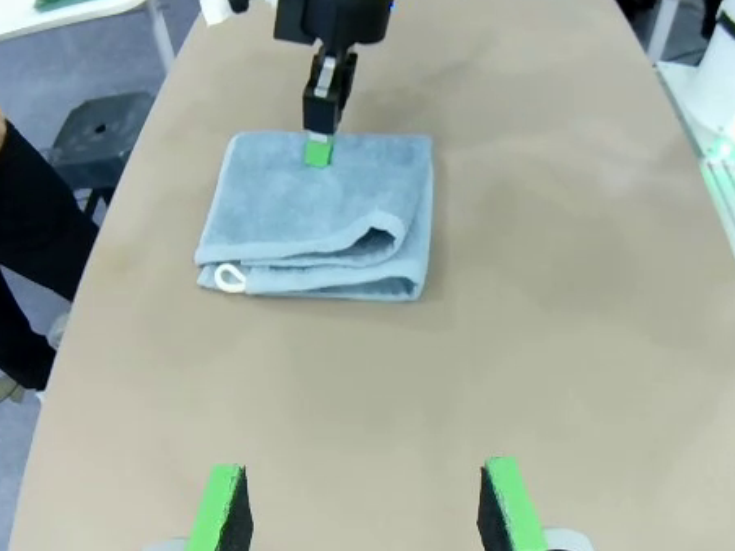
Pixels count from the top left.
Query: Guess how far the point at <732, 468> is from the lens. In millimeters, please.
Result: 365 mm.
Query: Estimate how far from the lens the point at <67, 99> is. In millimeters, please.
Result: 2196 mm.
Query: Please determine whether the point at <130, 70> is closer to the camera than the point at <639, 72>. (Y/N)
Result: N.
